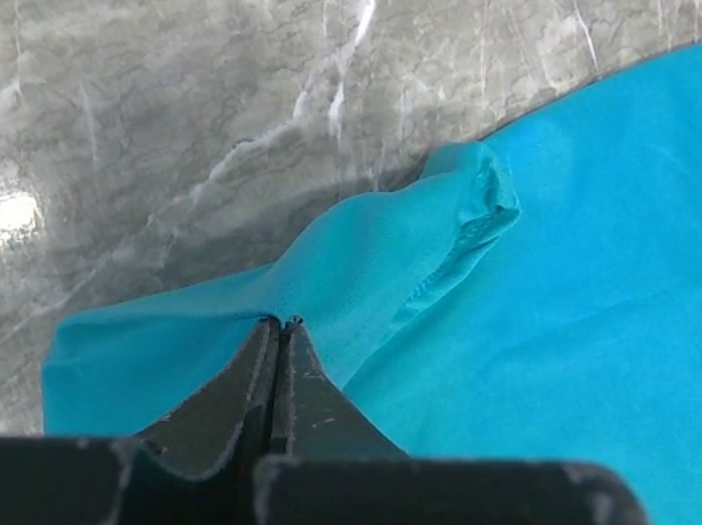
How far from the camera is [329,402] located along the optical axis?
3.73 inches

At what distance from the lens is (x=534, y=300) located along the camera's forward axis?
30.3cm

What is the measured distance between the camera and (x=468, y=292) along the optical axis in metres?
0.283

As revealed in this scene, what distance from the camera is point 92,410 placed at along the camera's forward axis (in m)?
0.219

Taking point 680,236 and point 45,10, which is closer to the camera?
point 45,10

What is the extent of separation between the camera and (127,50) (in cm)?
22.0

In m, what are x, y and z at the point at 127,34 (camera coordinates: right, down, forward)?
(-0.081, -0.082, 0.220)

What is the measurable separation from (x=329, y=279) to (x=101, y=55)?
0.373ft

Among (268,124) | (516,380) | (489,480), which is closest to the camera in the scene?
(489,480)

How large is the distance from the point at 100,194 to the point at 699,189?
300 millimetres

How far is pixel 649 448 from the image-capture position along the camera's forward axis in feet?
1.142

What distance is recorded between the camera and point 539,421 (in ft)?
1.029

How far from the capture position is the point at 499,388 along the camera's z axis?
0.300m

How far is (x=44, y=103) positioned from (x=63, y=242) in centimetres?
4.9

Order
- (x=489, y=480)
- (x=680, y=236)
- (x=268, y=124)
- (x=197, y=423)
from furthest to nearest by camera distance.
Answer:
(x=680, y=236)
(x=268, y=124)
(x=197, y=423)
(x=489, y=480)

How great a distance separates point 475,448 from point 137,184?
193 mm

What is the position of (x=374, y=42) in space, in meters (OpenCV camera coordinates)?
(0.009, -0.091, 0.259)

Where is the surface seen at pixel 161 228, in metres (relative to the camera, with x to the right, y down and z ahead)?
(-0.072, -0.013, 0.232)

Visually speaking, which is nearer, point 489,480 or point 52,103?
point 489,480

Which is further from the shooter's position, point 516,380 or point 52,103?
point 516,380

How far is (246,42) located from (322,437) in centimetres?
19.4

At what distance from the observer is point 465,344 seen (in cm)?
28.5

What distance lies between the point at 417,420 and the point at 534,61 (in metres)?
0.172
